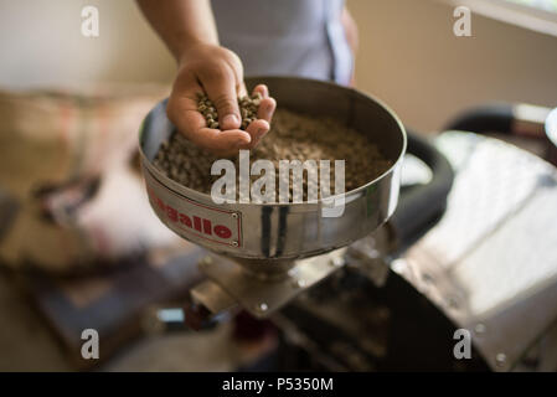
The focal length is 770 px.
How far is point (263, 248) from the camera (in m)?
0.954
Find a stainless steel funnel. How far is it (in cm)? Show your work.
Position in the image: (277, 221)
Edge pixels: (170, 228), (403, 147)
Size in pixels = √((403 − 170)² + (228 − 147)²) = 247 px
Real size ≈ 31.0 cm
Depth = focal length × real size ÷ size in pixels = 770 × 31.0 ÷ 247 = 96.6 cm
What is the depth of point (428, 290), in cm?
136.5
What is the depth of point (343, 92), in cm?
115.4
